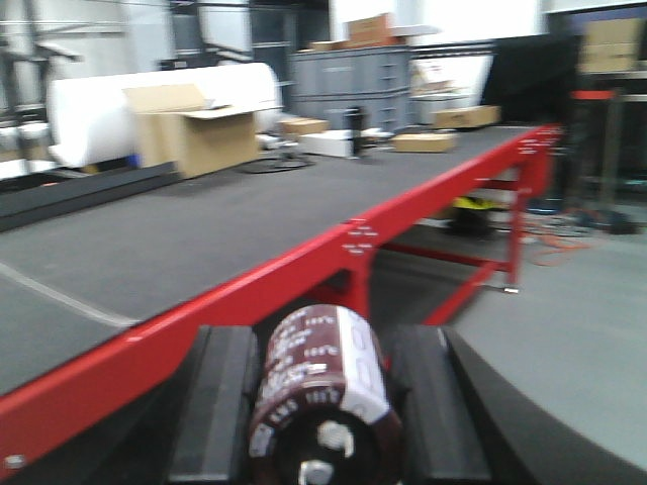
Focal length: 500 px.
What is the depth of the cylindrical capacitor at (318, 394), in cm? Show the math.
Physical span ≈ 2.6 cm
Opposite edges: (257, 394), (388, 394)
Span in pixels = 388 - 257 = 131 px
Distance from the camera = focal length × physical span / span in pixels = 500 × 2.6 / 131 = 9.9 cm
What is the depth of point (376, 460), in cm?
9.3
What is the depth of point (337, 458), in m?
0.09
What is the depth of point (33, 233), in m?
1.15
